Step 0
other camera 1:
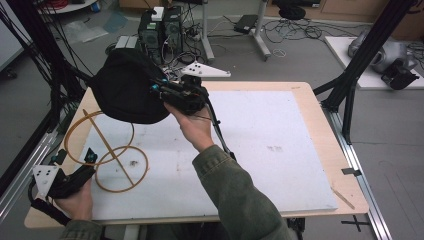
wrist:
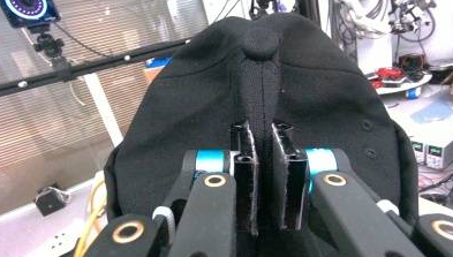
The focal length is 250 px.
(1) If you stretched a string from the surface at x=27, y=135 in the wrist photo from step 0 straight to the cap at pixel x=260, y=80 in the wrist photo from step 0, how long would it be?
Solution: 8.4 feet
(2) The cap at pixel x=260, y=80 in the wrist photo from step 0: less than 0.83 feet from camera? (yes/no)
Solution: yes
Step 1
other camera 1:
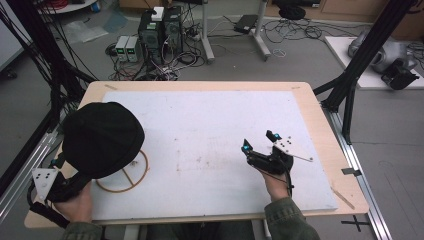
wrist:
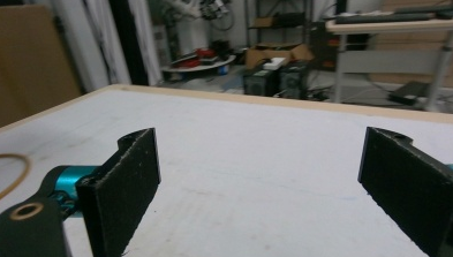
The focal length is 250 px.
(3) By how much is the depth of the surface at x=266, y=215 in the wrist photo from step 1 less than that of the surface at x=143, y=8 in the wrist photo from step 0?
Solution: 6.1 feet
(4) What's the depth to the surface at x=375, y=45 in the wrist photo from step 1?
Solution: 7.3 feet
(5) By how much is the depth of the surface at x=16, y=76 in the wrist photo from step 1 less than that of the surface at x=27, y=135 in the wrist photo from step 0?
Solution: 1.6 feet
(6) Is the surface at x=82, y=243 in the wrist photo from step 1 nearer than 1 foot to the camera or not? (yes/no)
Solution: yes
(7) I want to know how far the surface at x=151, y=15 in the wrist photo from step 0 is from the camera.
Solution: 7.0 feet
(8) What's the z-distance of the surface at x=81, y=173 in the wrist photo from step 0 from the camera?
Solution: 7.5 feet
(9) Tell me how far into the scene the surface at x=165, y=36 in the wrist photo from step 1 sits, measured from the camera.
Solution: 9.8 feet
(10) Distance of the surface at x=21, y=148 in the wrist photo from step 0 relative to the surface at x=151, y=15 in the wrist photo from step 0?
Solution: 5.0 feet
